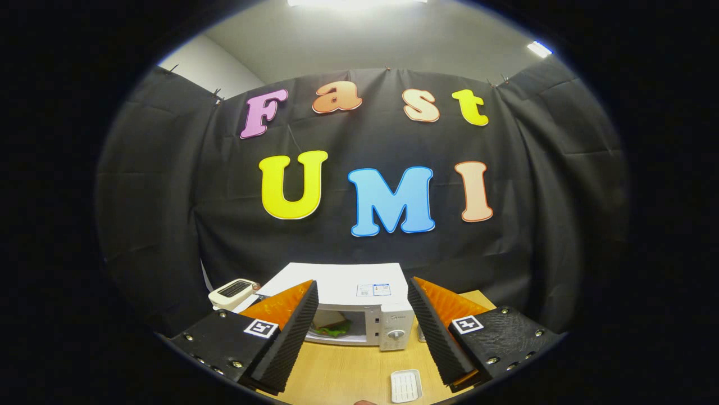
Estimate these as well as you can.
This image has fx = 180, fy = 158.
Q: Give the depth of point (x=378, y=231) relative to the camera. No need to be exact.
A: 711 millimetres
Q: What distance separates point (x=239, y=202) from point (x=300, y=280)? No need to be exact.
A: 525 millimetres
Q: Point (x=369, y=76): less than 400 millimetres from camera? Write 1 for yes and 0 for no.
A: 0
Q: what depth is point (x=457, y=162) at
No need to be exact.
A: 706 millimetres
